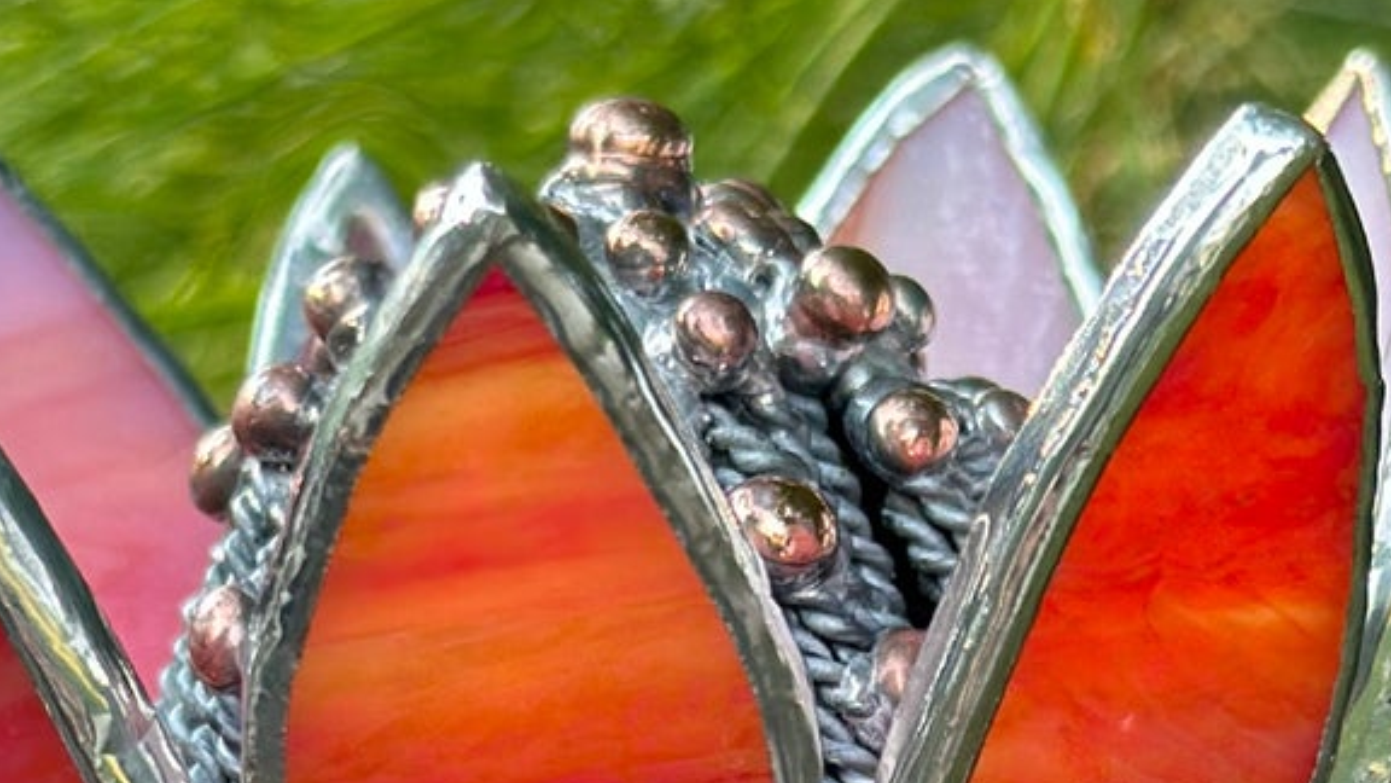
1. distance from camera to the textured solder center at (747,404)?
A) 698 mm B) 332 mm
B
